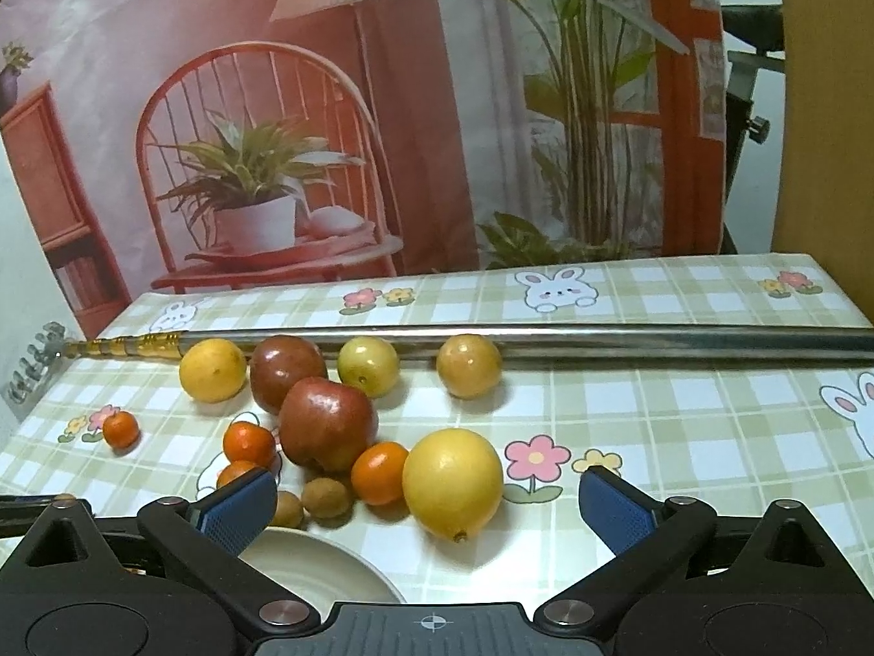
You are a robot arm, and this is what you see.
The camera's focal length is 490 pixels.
1. How far does the camera sit from the lemon @ <214, 364>?
37.1 cm.
2. How far does the camera sit from the orange fruit @ <376, 476>?
27.5 cm.
3. How far does the camera sit from the bigger yellow fruit @ <451, 473>?
24.1 cm.
4. how wide the bigger yellow fruit @ <451, 473> is?
5.5 cm.
5. how far between the bigger yellow fruit @ <451, 473> and the lemon @ <214, 364>
23.3 cm.
